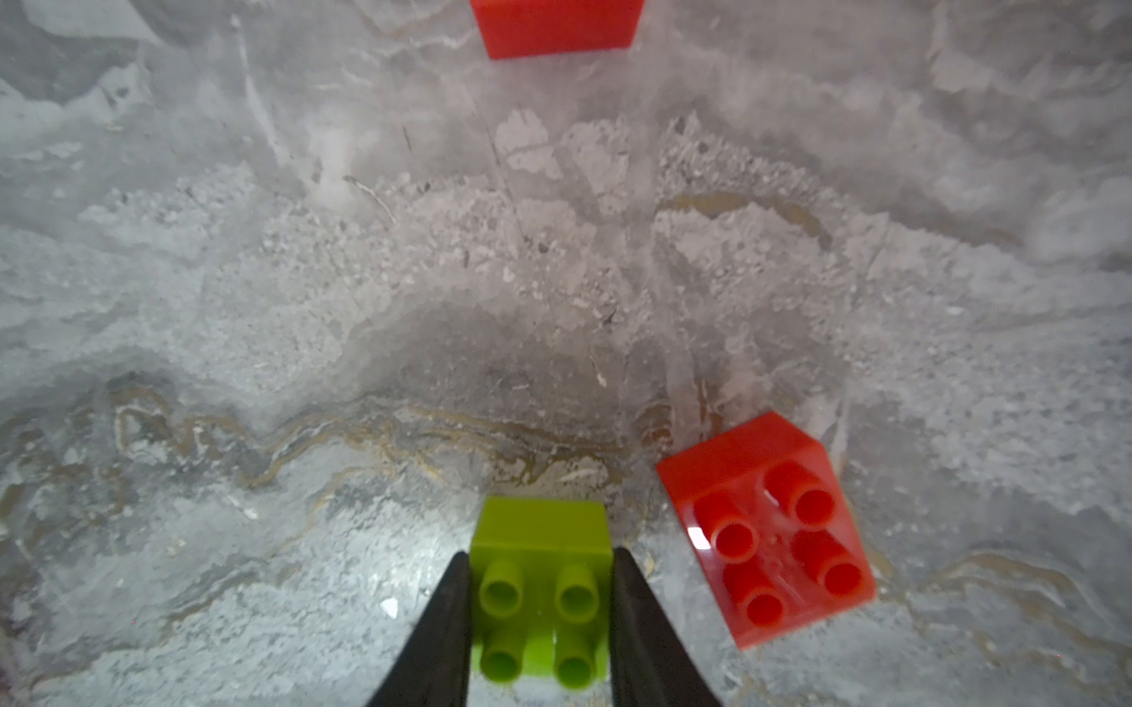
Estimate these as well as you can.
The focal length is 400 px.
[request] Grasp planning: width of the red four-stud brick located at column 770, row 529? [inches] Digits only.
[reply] 1.2
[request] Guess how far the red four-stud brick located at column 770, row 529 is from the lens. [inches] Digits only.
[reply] 3.3
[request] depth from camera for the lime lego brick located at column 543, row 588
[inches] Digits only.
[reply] 3.3
